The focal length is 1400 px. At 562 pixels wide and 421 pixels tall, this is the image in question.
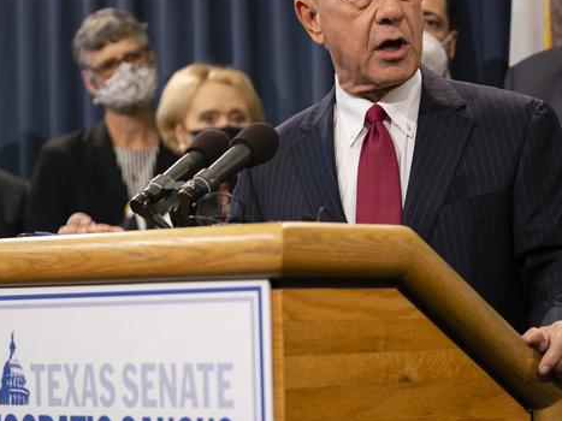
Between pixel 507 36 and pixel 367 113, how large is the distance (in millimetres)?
2338

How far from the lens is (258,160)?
2029 mm

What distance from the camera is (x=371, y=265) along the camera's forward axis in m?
1.70

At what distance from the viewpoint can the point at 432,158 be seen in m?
2.37

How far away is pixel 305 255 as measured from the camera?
1.62 metres

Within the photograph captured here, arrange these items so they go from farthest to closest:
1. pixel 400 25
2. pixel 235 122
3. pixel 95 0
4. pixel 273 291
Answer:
pixel 95 0
pixel 235 122
pixel 400 25
pixel 273 291

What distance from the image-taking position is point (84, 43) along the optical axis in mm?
4756

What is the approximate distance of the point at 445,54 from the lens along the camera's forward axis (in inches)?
165

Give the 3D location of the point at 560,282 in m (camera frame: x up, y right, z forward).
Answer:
(-0.11, 0.44, 2.26)

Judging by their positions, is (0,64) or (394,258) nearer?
(394,258)

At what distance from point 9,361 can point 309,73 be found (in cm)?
327

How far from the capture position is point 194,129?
4.27m

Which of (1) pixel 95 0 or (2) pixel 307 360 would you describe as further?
(1) pixel 95 0

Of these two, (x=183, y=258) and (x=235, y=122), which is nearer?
(x=183, y=258)

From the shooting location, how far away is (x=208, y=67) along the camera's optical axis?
14.6 ft

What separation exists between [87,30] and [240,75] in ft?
2.20

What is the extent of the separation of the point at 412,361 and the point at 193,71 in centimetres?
272

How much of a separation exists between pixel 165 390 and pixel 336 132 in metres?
0.90

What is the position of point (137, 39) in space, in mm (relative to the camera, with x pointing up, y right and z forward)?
(585, -488, 4749)

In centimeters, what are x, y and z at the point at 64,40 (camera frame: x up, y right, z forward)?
(69, -87, 562)

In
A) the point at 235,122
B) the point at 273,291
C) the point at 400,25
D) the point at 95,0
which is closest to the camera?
the point at 273,291

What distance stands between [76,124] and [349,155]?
330 cm

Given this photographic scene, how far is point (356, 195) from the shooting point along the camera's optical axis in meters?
2.36
